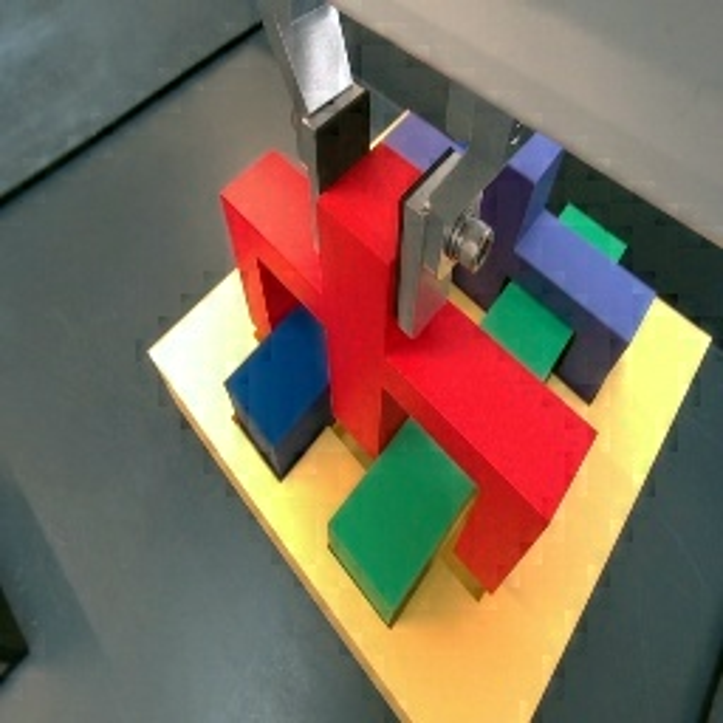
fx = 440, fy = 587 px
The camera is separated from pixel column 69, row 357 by 12.2 in.
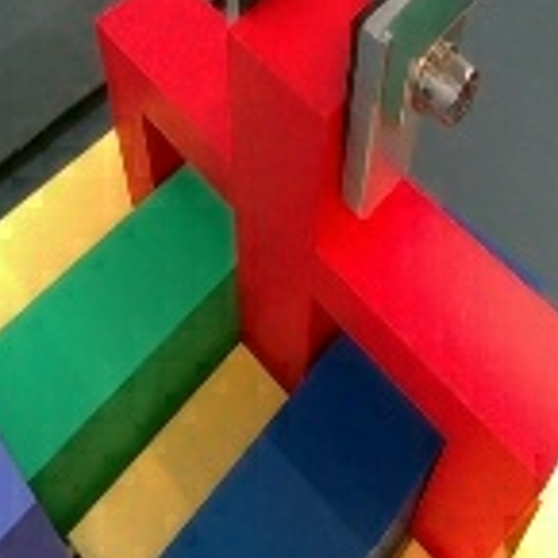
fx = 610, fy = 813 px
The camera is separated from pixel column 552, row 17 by 15.0 in.
